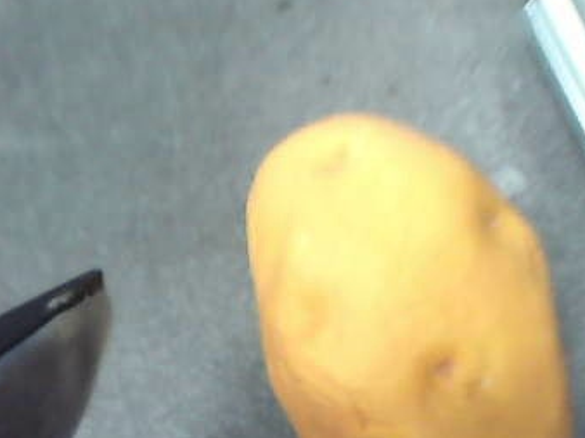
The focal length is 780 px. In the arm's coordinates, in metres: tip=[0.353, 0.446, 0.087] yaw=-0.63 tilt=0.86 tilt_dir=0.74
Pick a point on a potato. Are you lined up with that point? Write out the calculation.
Potato: pixel (407, 319)
Where the gripper would land if lowered vertically: (375, 301)
Error right in the picture ≈ 0.006 m
Error up in the picture ≈ -0.003 m
Picture right, in the arm's axes = (cos(yaw), sin(yaw)) = (cos(-0.63), sin(-0.63)) = (0.808, -0.589)
Picture up, in the arm's axes = (-sin(yaw), cos(yaw)) = (0.589, 0.808)
Move = error right * picture right + error up * picture up = 0.006 * (0.808, -0.589) + (-0.003) * (0.589, 0.808) = (0.003, -0.006) m
New position = tip + move = (0.353, 0.446) + (0.003, -0.006) = (0.356, 0.440) m
Distance to move = sqrt(0.003^2 + (-0.006)^2) = 0.007 m
Lined up (within 0.02 m)? 0.007 < 0.02, so yes
